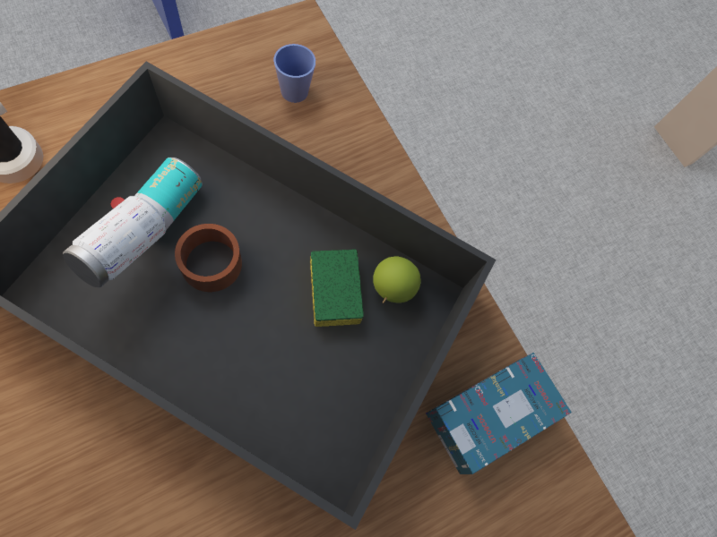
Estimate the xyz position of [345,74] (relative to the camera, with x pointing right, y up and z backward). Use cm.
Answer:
(-2.4, 35.6, -101.8)

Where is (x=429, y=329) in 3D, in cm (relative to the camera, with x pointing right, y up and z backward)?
(11.1, -9.5, -86.1)

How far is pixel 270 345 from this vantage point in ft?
2.706

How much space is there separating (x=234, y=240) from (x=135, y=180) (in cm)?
21.2

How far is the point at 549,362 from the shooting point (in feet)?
5.383

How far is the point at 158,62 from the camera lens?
982 millimetres

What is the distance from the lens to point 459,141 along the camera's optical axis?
74.02 inches

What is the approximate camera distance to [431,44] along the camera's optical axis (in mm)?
2017

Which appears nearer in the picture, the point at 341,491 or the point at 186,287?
the point at 341,491

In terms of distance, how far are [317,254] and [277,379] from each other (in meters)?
0.195

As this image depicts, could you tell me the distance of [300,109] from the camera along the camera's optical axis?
38.60 inches

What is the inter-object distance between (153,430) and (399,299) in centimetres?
39.2

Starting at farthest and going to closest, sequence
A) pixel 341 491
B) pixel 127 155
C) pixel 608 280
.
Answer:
pixel 608 280 → pixel 127 155 → pixel 341 491

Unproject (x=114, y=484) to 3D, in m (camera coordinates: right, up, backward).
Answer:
(-0.325, -0.288, -0.739)

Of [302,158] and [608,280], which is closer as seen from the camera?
[302,158]

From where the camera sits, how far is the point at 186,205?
2.915ft

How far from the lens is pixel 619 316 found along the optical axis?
67.66 inches

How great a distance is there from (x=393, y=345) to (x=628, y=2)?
2070mm

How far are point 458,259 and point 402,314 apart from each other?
125 millimetres

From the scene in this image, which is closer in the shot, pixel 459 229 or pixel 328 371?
pixel 328 371

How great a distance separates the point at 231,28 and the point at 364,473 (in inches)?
31.96

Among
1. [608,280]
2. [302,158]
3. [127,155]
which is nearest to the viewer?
[302,158]

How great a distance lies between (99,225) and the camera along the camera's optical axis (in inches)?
28.12
